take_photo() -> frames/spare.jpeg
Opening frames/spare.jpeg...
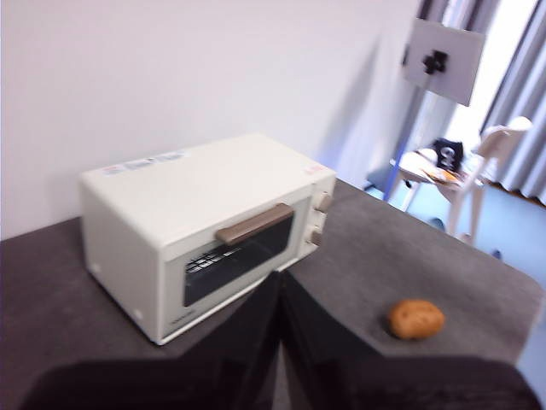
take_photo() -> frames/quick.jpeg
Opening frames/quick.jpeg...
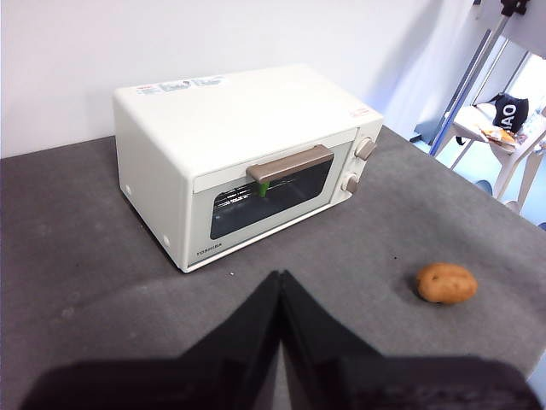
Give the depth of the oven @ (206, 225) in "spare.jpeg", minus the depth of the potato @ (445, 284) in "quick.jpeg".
-4.1 in

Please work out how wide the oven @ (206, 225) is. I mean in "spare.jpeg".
10.6 in

